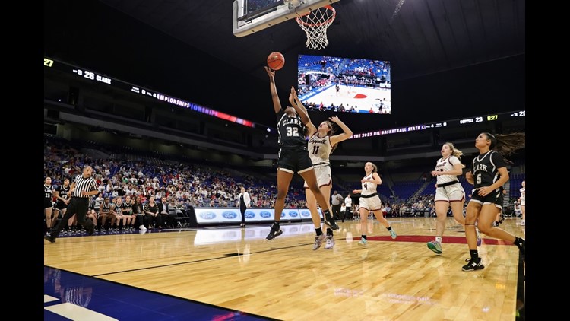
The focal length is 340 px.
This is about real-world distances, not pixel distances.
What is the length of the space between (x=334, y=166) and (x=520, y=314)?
115 feet

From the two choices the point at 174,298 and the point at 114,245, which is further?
the point at 114,245

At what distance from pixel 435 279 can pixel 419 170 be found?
3526 centimetres

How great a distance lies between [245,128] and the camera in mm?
29422

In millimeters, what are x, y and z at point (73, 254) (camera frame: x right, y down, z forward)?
(-3058, 1356, 4969)

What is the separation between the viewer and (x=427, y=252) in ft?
17.4

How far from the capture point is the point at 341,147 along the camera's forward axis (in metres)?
35.6

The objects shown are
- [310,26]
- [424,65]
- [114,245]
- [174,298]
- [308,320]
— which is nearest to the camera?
[308,320]

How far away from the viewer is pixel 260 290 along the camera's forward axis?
2672 mm

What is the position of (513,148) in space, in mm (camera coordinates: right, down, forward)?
(3061, -158, 4609)

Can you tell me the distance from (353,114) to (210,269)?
30.5 m

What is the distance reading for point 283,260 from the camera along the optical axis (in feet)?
14.1

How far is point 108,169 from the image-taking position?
17.5m

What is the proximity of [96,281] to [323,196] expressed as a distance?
320cm

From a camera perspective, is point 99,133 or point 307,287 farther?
point 99,133

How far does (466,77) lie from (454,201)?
2726cm

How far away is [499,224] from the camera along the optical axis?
13320mm

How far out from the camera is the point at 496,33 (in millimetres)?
23266

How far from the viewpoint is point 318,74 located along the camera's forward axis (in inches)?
963

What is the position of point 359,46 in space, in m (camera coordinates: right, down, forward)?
(5.57, -8.45, 25.58)

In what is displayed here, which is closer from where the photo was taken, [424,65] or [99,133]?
[99,133]

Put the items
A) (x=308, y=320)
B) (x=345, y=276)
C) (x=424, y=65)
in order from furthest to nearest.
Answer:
(x=424, y=65) → (x=345, y=276) → (x=308, y=320)

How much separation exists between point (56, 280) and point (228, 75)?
2354cm
